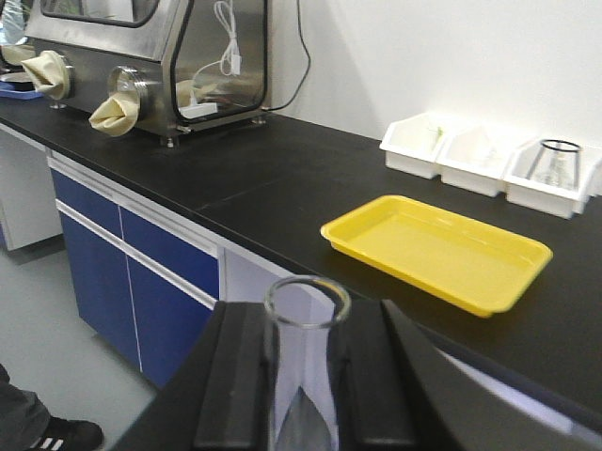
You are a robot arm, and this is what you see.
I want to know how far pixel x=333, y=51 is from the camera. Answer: Maybe 151.8 cm.
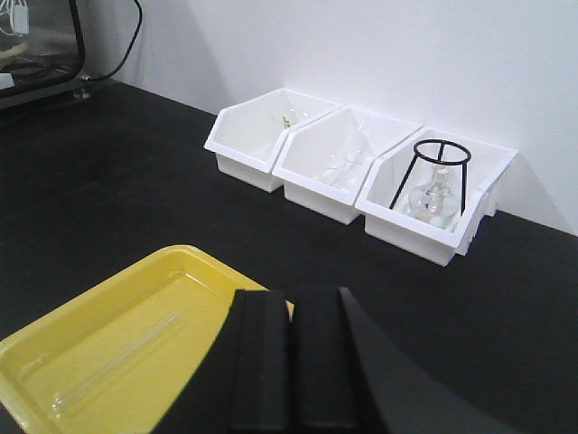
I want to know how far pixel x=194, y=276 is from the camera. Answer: Maybe 59.6 cm.
